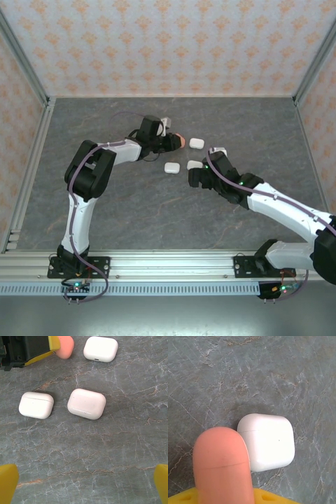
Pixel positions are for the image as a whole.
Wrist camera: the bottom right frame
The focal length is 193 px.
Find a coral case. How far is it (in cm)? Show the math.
Location: (223, 490)
Edges: (197, 488), (251, 481)
Apparent size = √((251 - 197)² + (488 - 481)²) = 54 px
Actual size ≈ 1.9 cm
Depth = focal length × actual size / apparent size = 193 × 1.9 / 54 = 6.8 cm
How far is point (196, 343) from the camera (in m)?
0.142
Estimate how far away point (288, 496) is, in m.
0.182
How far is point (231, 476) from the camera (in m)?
0.063
